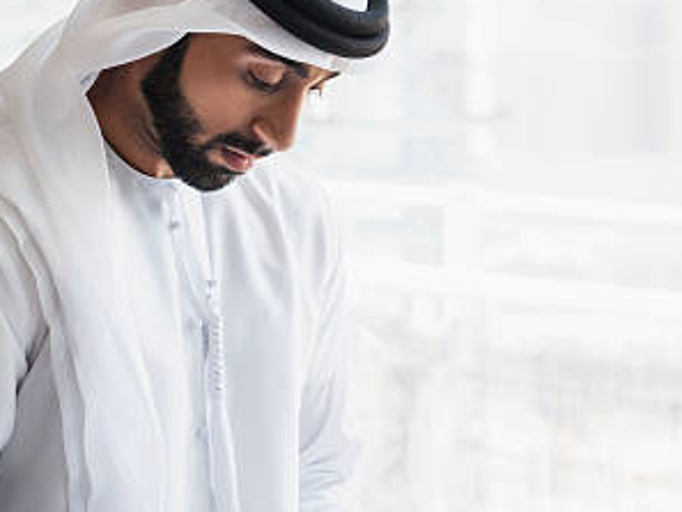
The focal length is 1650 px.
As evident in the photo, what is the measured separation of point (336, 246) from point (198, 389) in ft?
0.76

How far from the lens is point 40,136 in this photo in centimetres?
138

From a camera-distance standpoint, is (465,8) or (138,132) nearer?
(138,132)

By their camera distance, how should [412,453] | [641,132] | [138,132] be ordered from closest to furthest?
[138,132] < [641,132] < [412,453]

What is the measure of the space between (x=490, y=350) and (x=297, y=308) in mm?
700

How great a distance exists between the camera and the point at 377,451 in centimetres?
241

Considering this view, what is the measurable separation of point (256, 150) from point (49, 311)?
0.22 metres

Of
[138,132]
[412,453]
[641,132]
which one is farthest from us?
[412,453]

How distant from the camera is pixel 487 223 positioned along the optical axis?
7.00 ft

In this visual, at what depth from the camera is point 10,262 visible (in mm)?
1332

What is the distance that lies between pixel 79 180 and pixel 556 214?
0.83 meters

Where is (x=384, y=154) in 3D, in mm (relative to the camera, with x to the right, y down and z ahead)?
(60, -139, 2258)

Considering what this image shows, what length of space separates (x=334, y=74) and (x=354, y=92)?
878 mm

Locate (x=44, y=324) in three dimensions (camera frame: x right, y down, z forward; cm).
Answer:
(-24, 6, 136)

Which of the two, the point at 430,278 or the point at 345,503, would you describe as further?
the point at 430,278

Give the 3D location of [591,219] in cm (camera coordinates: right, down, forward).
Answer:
(30, -4, 200)

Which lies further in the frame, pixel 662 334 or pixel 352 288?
pixel 352 288

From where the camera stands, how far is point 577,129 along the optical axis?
6.55ft

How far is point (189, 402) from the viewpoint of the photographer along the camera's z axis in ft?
4.85

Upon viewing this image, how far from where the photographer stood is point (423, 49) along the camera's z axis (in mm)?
2156

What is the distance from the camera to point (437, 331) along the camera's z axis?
2.28 m

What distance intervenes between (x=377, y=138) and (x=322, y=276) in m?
0.68

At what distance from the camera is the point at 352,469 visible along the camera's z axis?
1701 mm
